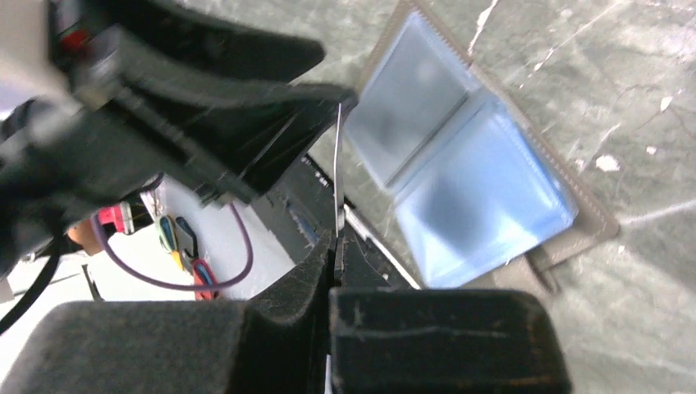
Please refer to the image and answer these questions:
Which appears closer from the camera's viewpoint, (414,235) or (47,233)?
(47,233)

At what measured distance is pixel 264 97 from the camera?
0.529ft

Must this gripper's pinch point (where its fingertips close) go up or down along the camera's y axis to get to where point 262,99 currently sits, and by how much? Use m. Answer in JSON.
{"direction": "up", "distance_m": 0.062}

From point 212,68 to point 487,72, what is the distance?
144 mm

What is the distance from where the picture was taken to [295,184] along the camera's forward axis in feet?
1.128

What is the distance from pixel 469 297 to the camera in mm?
34

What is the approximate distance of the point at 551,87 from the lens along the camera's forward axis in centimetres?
15.8

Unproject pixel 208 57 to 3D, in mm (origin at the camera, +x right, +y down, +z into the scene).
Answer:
(-77, -72, 186)

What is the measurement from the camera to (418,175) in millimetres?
216

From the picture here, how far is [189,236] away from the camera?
64.9 centimetres

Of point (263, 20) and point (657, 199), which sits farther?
point (263, 20)

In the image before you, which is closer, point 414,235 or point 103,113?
point 103,113

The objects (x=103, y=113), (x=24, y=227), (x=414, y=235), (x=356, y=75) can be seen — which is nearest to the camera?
(x=103, y=113)

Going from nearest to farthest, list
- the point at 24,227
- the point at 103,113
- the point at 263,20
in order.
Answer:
the point at 103,113, the point at 24,227, the point at 263,20

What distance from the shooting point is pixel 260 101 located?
0.160 m

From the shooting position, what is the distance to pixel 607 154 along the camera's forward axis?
0.486 feet

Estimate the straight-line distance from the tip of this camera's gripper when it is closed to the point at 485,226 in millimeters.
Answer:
79

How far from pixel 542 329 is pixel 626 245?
0.156m

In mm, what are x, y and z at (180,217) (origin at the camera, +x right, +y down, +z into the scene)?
(-341, 43, 693)

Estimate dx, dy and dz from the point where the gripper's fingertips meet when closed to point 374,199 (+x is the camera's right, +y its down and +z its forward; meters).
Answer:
(0.021, -0.015, 0.117)

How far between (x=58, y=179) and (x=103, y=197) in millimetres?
19

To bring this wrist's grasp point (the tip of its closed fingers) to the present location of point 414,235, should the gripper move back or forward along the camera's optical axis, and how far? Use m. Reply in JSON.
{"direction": "forward", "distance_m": 0.076}

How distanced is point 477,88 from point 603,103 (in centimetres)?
5.5

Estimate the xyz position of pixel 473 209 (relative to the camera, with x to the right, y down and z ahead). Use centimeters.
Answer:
(6.2, 0.7, 18.5)

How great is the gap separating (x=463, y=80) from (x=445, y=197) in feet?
0.206

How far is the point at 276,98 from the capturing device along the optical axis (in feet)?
0.545

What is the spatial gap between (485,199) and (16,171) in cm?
21.4
